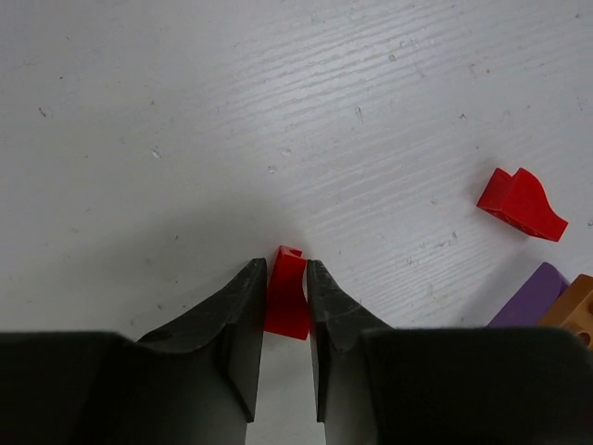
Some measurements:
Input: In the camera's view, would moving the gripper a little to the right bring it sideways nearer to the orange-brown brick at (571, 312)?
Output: yes
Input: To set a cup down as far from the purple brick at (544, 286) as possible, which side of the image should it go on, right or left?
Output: left
